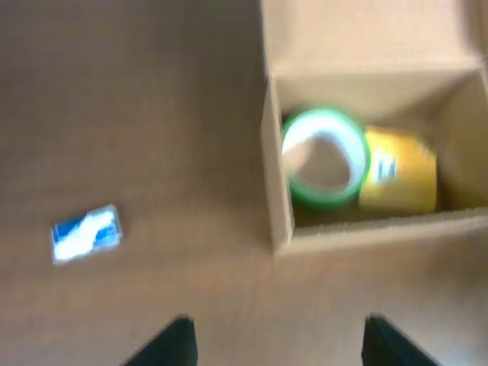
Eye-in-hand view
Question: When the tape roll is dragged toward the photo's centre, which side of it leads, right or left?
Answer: left

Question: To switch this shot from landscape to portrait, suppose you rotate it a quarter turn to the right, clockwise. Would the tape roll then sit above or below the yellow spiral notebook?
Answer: above

